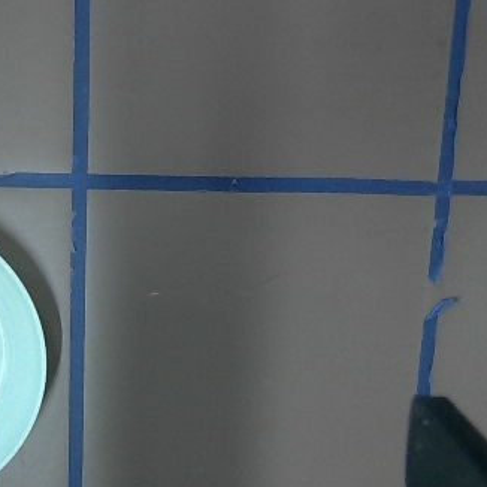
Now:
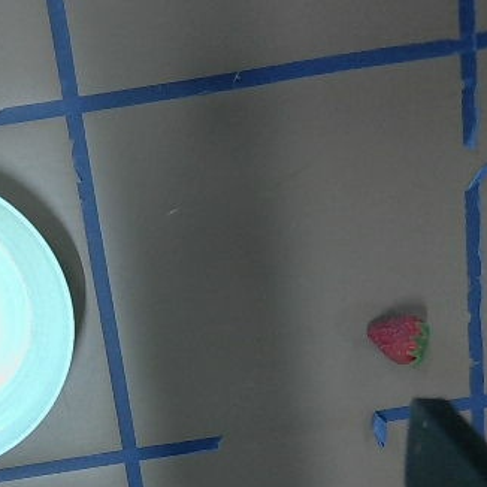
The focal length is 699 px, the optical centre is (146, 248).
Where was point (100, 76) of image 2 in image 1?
[111, 159]
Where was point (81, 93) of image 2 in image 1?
[90, 171]
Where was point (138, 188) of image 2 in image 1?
[126, 267]
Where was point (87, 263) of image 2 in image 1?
[67, 328]
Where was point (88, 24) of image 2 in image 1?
[108, 111]
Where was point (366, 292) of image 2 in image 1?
[322, 398]
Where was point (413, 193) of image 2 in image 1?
[377, 314]
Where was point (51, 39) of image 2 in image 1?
[72, 119]
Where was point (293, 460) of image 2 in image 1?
out of view
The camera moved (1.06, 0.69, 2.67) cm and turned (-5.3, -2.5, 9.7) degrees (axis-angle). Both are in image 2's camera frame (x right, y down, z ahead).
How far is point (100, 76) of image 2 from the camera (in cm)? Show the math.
In image 1: (111, 159)
Lens distortion: small
With the camera's turn undone = (111, 159) rotated by (5.3, 2.5, -9.7) degrees = (121, 98)
Disparity in y = 98 - 76 = 22 px
Pixels from centre = 98 - 248 = -150 px
Depth = (focal length * move down - pixels from centre * move ahead) / disparity = (699 * 0.69 - (-150) * 2.67) / 22 = (482.31 - (-400.5)) / 22 = 882.81 / 22 = 40.1 cm
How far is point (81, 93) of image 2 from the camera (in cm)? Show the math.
In image 1: (90, 171)
Lens distortion: small
With the camera's turn undone = (90, 171) rotated by (5.3, 2.5, -9.7) degrees = (102, 113)
Disparity in x = 102 - 81 = 21 px
Pixels from centre = 102 - 146 = -44 px
Depth = (focal length * move right - pixels from centre * move ahead) / disparity = (699 * 1.06 - (-44) * 2.67) / 21 = (740.94 - (-117.48)) / 21 = 858.42 / 21 = 40.9 cm
